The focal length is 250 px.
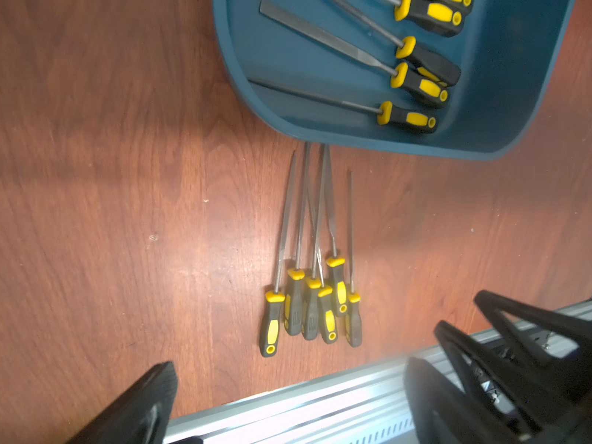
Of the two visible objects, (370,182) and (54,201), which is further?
(370,182)

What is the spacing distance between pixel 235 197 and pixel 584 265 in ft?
2.133

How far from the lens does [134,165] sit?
0.168 metres

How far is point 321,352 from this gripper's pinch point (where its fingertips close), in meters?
0.207

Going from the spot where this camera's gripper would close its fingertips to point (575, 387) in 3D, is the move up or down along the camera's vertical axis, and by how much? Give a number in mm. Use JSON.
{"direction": "down", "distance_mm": 36}

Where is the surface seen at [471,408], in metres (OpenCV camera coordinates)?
(0.047, 0.047, 0.067)

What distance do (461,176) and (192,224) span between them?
0.949 ft

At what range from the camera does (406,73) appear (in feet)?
0.682

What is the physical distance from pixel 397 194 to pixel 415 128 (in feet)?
0.204

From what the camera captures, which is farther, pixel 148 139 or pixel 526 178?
pixel 526 178

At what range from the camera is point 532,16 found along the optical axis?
20.0 centimetres

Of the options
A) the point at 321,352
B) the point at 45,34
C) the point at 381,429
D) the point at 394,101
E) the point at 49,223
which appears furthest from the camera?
the point at 381,429

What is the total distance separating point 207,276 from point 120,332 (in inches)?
2.99

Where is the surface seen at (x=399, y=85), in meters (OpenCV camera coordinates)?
(0.086, -0.107, 0.211)

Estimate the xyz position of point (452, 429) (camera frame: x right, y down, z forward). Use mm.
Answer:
(44, 55, 69)

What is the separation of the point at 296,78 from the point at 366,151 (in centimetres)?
8.7

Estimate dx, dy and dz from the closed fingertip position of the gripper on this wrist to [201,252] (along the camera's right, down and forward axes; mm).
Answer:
(-75, -28, 105)

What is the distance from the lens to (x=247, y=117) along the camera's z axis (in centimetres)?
18.6

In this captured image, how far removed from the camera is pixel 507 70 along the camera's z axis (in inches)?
8.50

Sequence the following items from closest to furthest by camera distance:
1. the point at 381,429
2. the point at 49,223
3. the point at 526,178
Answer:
1. the point at 49,223
2. the point at 526,178
3. the point at 381,429

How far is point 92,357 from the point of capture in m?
0.189

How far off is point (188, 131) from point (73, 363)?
0.186 metres

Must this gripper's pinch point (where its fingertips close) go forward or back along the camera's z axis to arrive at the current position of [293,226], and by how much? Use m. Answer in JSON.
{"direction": "forward", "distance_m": 0.129}

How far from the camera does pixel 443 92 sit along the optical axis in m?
0.226

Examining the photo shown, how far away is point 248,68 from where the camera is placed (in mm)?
175

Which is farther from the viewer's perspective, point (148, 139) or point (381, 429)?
point (381, 429)

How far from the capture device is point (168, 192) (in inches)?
7.07
